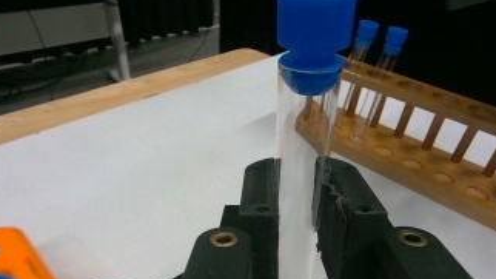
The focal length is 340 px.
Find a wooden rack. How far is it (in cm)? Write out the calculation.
Location: (493, 199)
Edge pixels: (439, 202), (474, 100)
Span in the image = √((474 - 439)² + (202 - 100)²) = 108 px
Real span ≈ 9.2 cm
Distance from the camera = focal length · real span / span in the image = 340 · 9.2 / 108 = 29.0 cm
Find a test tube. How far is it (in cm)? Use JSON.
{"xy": [396, 33], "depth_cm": 27.8}
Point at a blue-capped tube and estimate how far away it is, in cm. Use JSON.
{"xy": [315, 11], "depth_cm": 5.4}
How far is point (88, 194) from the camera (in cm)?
27.2
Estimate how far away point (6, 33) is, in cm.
130.9
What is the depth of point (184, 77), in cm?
50.3
